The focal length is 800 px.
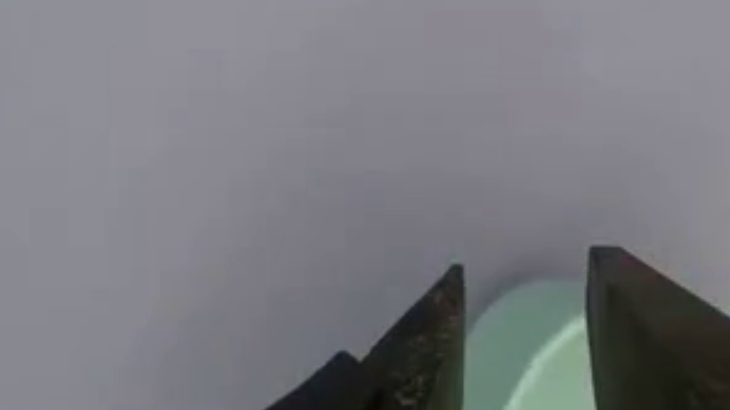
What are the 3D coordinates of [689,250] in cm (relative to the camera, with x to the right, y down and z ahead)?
(9.3, 1.3, 22.2)

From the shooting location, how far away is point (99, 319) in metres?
0.199

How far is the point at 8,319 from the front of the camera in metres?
0.195

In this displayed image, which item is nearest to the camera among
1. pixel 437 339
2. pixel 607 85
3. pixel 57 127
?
pixel 437 339

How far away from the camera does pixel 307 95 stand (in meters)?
0.198

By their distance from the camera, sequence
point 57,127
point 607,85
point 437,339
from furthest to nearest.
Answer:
1. point 607,85
2. point 57,127
3. point 437,339

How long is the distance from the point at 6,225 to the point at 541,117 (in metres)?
0.134

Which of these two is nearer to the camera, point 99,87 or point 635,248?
point 99,87

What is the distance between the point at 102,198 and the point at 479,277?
0.096 meters

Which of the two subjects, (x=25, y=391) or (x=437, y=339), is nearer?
(x=437, y=339)

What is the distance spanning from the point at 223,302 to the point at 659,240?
0.120 metres

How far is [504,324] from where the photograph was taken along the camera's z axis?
0.194 m

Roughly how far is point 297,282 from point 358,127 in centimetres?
4.2

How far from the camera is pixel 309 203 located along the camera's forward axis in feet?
0.664

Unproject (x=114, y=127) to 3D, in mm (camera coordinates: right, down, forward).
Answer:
(-58, -19, 192)

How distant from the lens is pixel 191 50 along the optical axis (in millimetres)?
193

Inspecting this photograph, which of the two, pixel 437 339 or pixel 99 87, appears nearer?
pixel 437 339

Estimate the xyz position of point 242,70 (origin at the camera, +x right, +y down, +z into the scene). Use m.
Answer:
(-0.029, -0.033, 0.195)

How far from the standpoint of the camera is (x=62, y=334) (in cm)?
19.8

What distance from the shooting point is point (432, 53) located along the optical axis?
0.202 meters

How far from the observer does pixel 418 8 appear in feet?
0.654

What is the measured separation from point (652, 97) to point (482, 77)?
0.050 metres

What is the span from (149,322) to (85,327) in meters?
0.015
